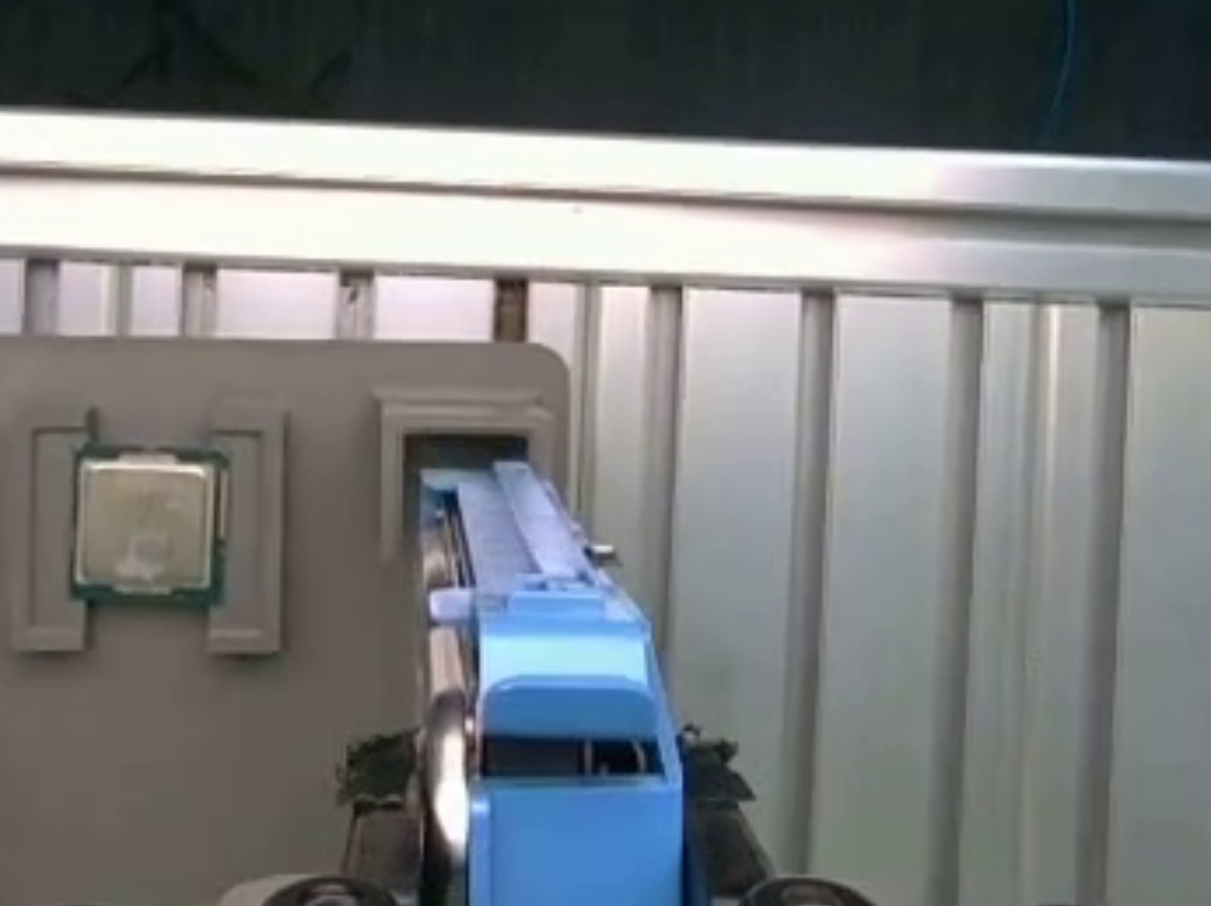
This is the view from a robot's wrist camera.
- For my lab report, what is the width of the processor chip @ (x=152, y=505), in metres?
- 0.033 metres
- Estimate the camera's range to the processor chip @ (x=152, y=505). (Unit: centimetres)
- 33.0 centimetres
